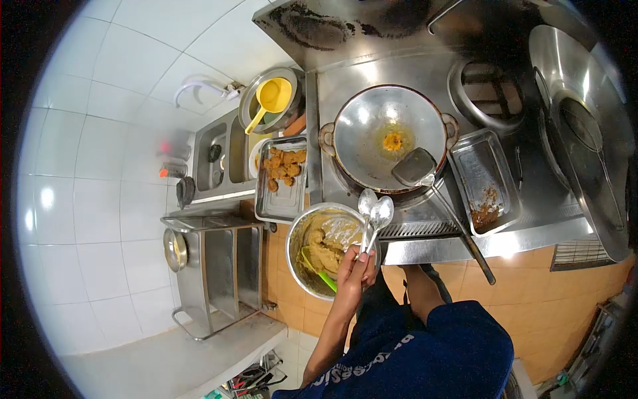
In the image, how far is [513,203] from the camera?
45.9 centimetres

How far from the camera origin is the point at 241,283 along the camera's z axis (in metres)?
1.529

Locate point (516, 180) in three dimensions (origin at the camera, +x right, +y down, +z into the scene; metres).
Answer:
(0.595, -0.067, 0.440)

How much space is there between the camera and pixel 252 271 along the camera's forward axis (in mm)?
1477

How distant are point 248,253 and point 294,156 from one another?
1067 mm

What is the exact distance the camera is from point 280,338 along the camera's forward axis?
1.551 m

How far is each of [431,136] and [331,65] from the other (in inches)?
19.13

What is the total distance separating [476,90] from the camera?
701 mm

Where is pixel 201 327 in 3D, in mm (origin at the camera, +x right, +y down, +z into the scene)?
(-1032, 1007, 1166)

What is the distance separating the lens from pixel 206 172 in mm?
1175

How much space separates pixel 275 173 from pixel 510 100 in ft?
4.076

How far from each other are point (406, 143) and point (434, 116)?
127mm

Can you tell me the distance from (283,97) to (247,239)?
1.173 meters

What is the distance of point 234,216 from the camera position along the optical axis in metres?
1.568

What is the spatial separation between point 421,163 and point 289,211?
0.549 m

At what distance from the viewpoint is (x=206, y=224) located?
1.346 meters

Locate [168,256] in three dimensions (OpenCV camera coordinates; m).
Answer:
(-1.131, 0.378, 1.055)

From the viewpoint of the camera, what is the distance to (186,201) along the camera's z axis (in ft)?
3.650
